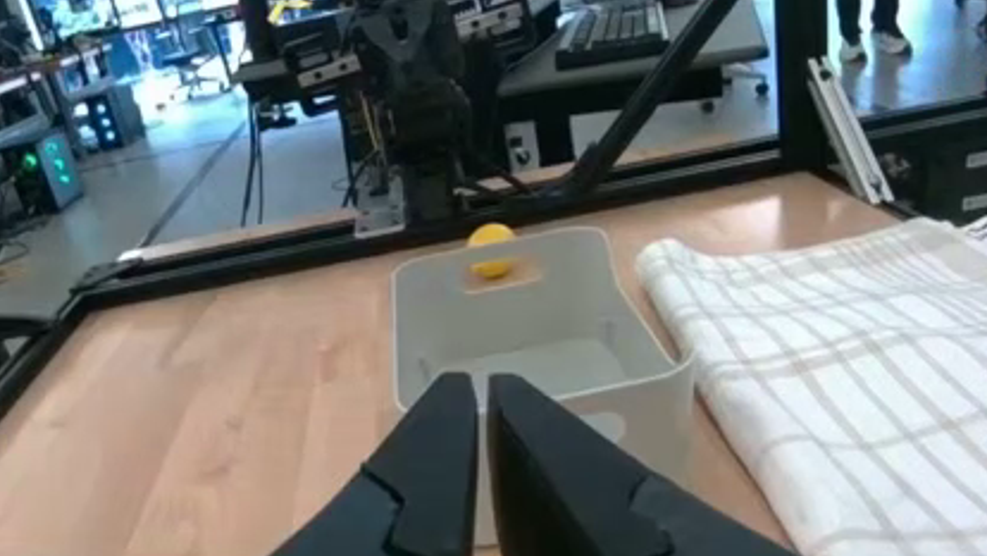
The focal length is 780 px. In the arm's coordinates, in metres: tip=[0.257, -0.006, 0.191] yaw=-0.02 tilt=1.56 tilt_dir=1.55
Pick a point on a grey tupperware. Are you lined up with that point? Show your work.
Grey tupperware: at (547, 328)
Where the gripper would land, going straight down: below the picture
Gap right in the picture ~ 0.046 m
Gap up in the picture ~ 0.377 m
Picture right, in the arm's axes = (cos(yaw), sin(yaw)) = (cos(-0.02), sin(-0.02)) = (1.000, -0.020)
Picture up, in the arm's axes = (-sin(yaw), cos(yaw)) = (0.020, 1.000)
Move = gap right * picture right + gap up * picture up = 0.046 * (1.000, -0.020) + 0.377 * (0.020, 1.000) = (0.054, 0.376) m
Goal = tip + move = (0.257, -0.006) + (0.054, 0.376) = (0.311, 0.370) m
Distance to move = sqrt(0.054**2 + 0.376**2) = 0.380 m
Lined up (within 0.02 m)? 0.380 >= 0.02, so no
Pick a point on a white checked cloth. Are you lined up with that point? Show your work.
White checked cloth: at (935, 382)
Where the gripper would land, going straight down: below the picture
Gap right in the picture ~ 0.219 m
Gap up in the picture ~ 0.241 m
Picture right, in the arm's axes = (cos(yaw), sin(yaw)) = (cos(-0.02), sin(-0.02)) = (1.000, -0.020)
Picture up, in the arm's axes = (-sin(yaw), cos(yaw)) = (0.020, 1.000)
Move = gap right * picture right + gap up * picture up = 0.219 * (1.000, -0.020) + 0.241 * (0.020, 1.000) = (0.224, 0.237) m
Goal = tip + move = (0.257, -0.006) + (0.224, 0.237) = (0.481, 0.231) m
Distance to move = sqrt(0.224**2 + 0.237**2) = 0.326 m
Lined up (within 0.02 m)? 0.326 >= 0.02, so no
